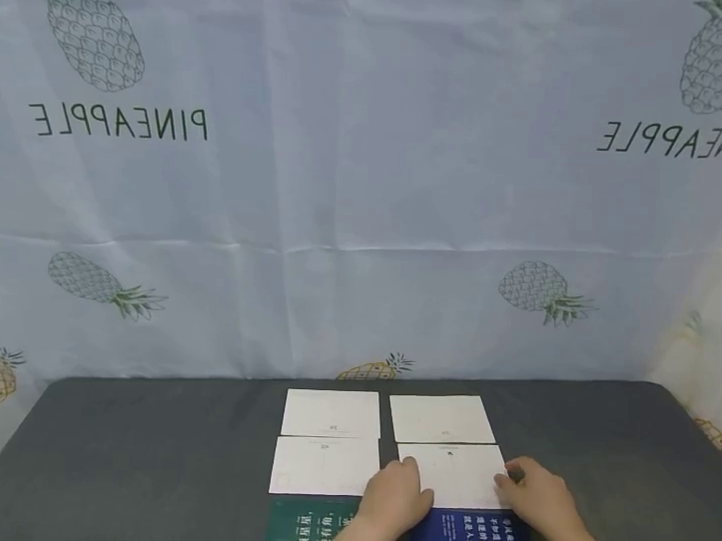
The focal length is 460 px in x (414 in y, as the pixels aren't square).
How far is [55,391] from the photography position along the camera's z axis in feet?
2.250

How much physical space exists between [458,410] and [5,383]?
737 mm

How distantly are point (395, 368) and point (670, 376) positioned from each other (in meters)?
0.439

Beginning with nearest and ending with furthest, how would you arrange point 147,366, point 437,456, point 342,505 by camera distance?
point 342,505 → point 437,456 → point 147,366

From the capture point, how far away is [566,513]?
47.1 centimetres

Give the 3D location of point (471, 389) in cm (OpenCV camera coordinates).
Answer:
(17.8, 21.3, 73.5)

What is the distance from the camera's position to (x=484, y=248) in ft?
2.027

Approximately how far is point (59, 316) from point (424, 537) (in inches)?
23.34

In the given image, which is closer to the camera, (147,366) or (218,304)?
(218,304)

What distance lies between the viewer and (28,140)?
0.500 meters

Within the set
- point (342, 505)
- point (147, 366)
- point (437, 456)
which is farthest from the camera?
point (147, 366)

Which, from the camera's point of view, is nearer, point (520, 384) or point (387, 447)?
point (387, 447)

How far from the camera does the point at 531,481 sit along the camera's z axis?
0.511 metres

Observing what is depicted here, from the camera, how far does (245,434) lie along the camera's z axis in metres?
0.615

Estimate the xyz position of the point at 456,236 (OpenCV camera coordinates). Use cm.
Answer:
(12.2, -4.7, 60.4)

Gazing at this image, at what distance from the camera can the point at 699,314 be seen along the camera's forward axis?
0.691 m

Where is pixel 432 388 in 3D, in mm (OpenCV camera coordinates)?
(114, 211, 728)

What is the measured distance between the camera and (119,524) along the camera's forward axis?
0.508 metres

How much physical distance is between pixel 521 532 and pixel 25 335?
74.8 cm

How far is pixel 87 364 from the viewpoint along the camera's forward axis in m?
0.703

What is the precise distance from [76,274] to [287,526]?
45.2 cm

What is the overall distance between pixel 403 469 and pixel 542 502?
0.151 m

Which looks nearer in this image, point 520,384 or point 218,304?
point 218,304
